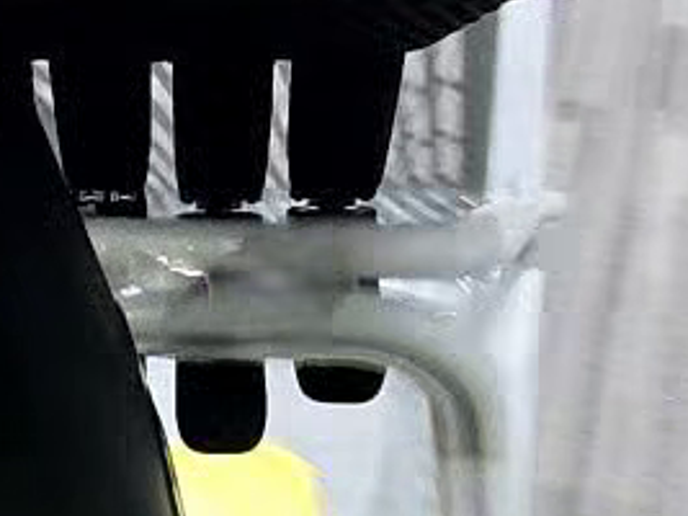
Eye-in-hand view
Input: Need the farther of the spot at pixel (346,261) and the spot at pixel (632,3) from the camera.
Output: spot at pixel (632,3)
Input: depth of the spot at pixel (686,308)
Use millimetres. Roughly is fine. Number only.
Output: 769
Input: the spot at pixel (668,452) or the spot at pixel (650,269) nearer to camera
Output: spot at pixel (668,452)
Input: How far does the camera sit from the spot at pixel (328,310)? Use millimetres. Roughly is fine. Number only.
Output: 105
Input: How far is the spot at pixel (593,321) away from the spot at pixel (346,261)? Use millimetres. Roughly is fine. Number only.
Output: 695
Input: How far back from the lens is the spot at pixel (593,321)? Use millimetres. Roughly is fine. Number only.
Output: 762
